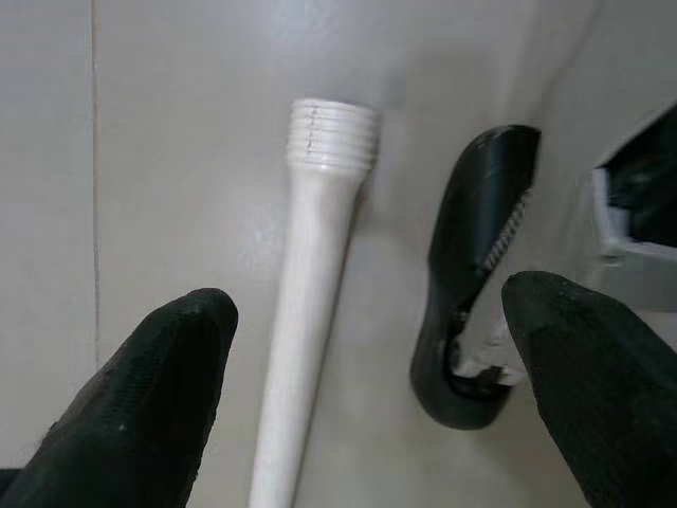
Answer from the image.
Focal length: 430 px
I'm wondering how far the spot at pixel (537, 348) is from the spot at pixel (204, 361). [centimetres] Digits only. 6.3
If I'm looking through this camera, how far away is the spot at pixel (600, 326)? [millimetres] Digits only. 70
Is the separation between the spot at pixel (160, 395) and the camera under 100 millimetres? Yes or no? yes
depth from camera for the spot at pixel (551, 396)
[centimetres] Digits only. 8.1
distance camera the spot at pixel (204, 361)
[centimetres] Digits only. 8.1
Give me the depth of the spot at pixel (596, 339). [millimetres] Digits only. 69
